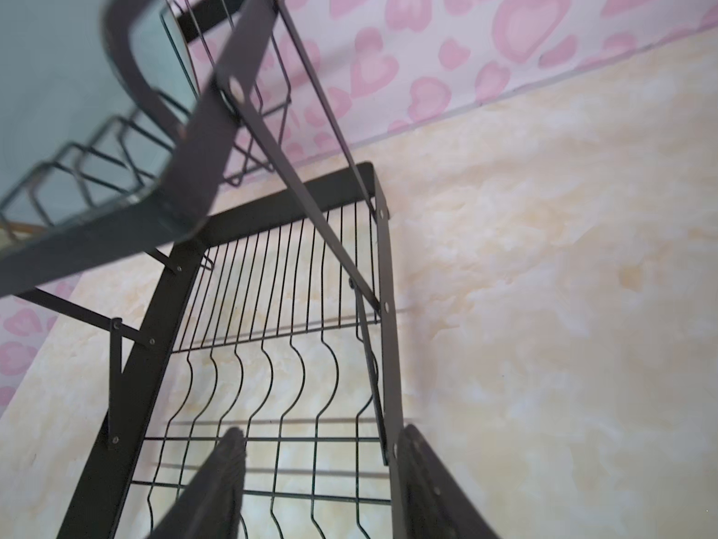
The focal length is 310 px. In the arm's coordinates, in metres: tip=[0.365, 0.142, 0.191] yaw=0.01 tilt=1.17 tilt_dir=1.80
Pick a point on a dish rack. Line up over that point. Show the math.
Dish rack: pixel (262, 359)
Spot straight below the gripper: (426, 485)
Gap right in the image ≈ -0.155 m
Gap up in the image ≈ 0.115 m
Image right, in the arm's axes = (cos(yaw), sin(yaw)) = (cos(0.01), sin(0.01)) = (1.000, 0.010)
Image up, in the arm's axes = (-sin(yaw), cos(yaw)) = (-0.010, 1.000)
Move = gap right · image right + gap up · image up = -0.155 · (1.000, 0.010) + 0.115 · (-0.010, 1.000) = (-0.156, 0.113) m
Target = tip + move = (0.365, 0.142) + (-0.156, 0.113) = (0.209, 0.255) m
Distance to move = √((-0.156)² + 0.113²) = 0.193 m
Lined up to begin with (within 0.02 m)? 0.193 ≥ 0.02, so no
